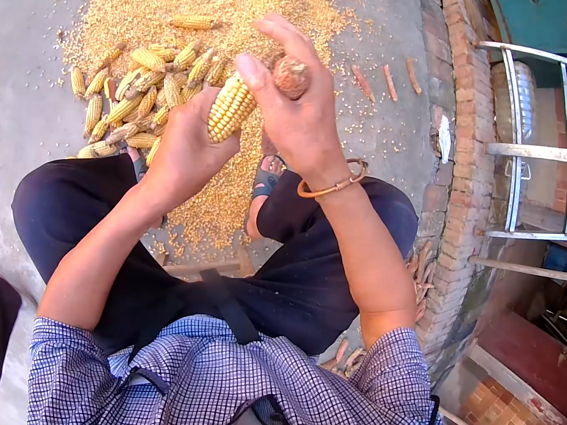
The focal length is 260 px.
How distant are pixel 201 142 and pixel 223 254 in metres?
0.594

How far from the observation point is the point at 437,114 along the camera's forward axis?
88.8 cm

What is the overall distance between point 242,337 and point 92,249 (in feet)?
0.774

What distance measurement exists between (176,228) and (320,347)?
0.517 meters

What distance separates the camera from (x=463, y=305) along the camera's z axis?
105.4cm

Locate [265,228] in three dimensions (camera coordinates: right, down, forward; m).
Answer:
(-0.043, 0.039, 0.615)

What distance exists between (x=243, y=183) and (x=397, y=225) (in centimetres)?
49.5

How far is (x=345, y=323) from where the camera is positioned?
413 mm

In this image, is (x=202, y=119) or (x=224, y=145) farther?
(x=224, y=145)

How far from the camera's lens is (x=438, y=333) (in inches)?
41.23

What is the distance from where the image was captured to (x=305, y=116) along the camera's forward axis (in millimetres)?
183

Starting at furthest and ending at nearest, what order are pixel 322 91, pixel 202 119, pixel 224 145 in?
pixel 224 145, pixel 202 119, pixel 322 91

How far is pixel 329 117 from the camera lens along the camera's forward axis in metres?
0.194

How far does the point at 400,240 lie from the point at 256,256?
1.793 ft

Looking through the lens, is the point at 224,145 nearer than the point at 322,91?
No

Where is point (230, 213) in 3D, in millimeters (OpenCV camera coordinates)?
(-154, 2, 740)

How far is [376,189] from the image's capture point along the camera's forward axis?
344 millimetres

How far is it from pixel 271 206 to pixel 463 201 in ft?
2.775

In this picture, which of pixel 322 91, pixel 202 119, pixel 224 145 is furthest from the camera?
pixel 224 145

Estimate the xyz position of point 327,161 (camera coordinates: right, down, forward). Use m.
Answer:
(0.035, -0.039, 0.200)

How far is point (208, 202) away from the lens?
28.16 inches

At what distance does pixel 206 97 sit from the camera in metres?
0.210
